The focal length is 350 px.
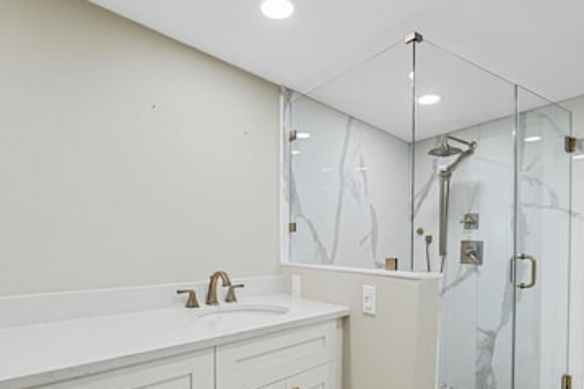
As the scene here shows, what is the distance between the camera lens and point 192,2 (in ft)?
5.24

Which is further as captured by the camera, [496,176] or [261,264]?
[496,176]

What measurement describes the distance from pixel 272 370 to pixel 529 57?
2026mm

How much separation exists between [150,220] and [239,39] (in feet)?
3.17

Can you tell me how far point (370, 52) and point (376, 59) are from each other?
0.07m

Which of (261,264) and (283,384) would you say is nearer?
(283,384)

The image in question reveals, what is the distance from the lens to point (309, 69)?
2.09 m

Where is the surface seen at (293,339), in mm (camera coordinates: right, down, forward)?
(10, 611, 1383)

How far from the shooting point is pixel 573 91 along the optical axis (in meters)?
2.35

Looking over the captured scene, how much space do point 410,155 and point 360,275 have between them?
3.06ft

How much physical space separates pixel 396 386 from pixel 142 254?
50.1 inches

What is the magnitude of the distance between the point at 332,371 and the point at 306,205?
1088mm

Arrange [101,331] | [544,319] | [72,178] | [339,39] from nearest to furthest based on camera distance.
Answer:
[101,331], [72,178], [339,39], [544,319]

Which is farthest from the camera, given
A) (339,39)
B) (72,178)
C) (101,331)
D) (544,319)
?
(544,319)

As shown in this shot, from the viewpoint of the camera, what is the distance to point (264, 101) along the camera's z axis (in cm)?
224

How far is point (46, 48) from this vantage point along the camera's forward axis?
152 centimetres

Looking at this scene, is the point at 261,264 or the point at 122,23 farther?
the point at 261,264

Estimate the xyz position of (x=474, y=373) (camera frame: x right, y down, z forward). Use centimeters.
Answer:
(141, 139, 250)

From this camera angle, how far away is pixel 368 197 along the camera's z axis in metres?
2.50

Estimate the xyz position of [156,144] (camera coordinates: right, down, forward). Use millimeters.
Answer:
(-644, -218, 1764)

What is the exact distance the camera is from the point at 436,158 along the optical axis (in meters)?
2.45

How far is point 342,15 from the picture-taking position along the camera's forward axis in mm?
1640

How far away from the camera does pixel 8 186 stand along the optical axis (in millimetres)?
1349
